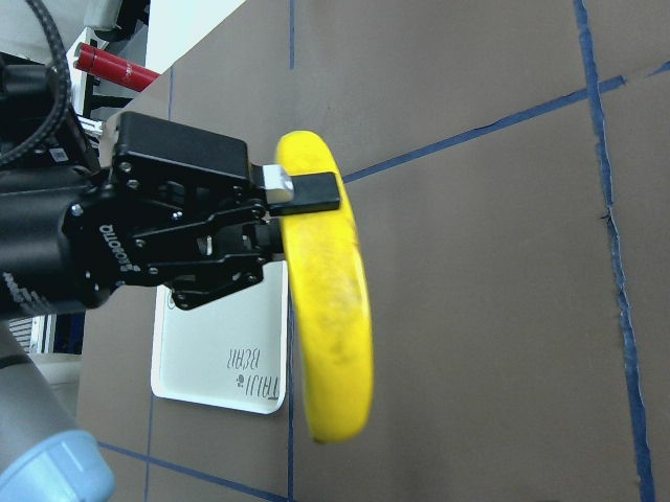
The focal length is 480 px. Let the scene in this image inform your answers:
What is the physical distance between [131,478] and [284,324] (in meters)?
0.528

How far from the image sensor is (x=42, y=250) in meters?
0.227

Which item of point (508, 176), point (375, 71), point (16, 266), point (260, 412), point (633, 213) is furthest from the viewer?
point (260, 412)

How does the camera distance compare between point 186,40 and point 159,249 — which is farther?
point 186,40

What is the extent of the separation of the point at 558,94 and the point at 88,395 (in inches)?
45.19

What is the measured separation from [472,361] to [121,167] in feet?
1.185

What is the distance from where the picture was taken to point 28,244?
0.743 ft

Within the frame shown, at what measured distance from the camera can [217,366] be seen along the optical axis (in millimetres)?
760

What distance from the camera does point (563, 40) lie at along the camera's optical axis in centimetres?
44.0

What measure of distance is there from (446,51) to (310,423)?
443 mm

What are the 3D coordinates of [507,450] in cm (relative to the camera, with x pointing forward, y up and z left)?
(42.4, -17.6, -15.0)

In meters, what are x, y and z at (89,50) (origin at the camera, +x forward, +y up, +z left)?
(1.148, 0.473, 0.587)

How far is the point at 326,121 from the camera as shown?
66.0 centimetres

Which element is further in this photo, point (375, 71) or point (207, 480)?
point (207, 480)

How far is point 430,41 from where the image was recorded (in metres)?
0.550

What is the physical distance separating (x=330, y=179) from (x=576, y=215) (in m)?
0.258

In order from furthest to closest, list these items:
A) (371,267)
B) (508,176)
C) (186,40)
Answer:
1. (186,40)
2. (371,267)
3. (508,176)

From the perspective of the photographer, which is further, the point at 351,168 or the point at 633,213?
the point at 351,168

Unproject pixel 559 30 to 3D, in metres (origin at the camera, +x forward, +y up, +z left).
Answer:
(0.444, 0.201, -0.205)

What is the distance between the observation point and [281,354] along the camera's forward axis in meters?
0.652

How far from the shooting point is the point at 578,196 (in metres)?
0.412

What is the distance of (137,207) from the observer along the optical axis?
23.0cm

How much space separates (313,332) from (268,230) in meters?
0.070
